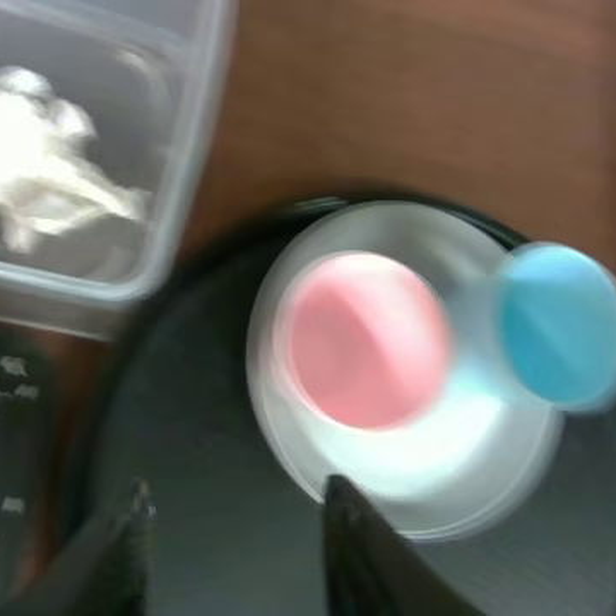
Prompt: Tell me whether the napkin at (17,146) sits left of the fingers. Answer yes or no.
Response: Yes

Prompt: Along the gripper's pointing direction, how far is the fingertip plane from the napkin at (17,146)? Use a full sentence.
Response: Depth-wise, along the approach, the napkin at (17,146) lies in front of the fingers by 20.3cm.

